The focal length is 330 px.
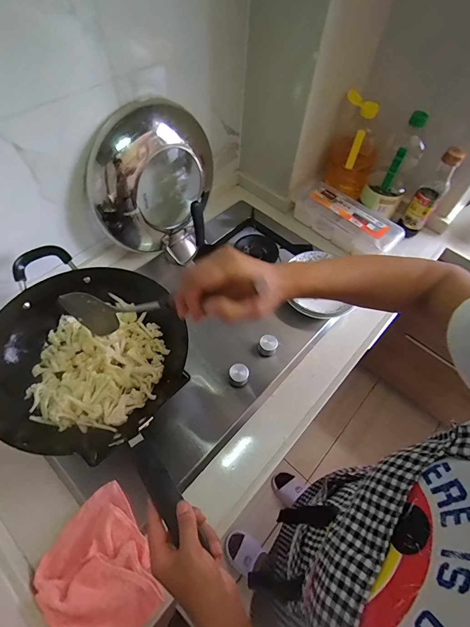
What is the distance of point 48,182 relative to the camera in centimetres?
58.3

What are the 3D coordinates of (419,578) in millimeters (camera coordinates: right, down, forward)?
(127, 182, 233)

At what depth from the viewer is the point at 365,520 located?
293 mm

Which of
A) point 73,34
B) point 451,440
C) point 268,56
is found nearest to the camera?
point 451,440

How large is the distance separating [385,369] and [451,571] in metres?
1.186

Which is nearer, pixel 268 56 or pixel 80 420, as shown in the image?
pixel 80 420

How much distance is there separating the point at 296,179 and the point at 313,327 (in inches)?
16.89

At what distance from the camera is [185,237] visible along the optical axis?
87.8cm

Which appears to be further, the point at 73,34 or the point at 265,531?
the point at 265,531

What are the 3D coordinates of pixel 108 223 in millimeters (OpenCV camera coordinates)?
(-270, -194, 712)

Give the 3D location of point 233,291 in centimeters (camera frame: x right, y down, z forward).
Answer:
(-0.2, -2.1, 32.0)

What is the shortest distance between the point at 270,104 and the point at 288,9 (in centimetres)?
30.2

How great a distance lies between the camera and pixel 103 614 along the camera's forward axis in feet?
1.433

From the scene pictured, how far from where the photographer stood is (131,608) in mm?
463

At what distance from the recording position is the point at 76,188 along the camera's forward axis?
631 millimetres

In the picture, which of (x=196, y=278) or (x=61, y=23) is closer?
(x=196, y=278)

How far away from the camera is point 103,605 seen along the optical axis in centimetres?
43.5

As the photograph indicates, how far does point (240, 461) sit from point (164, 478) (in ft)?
1.891

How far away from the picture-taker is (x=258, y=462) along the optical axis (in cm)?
96.1

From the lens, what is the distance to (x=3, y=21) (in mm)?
423

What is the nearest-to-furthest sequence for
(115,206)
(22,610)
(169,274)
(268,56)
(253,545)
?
1. (22,610)
2. (115,206)
3. (169,274)
4. (268,56)
5. (253,545)

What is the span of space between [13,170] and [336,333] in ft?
2.127

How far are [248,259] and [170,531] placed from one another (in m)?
0.316
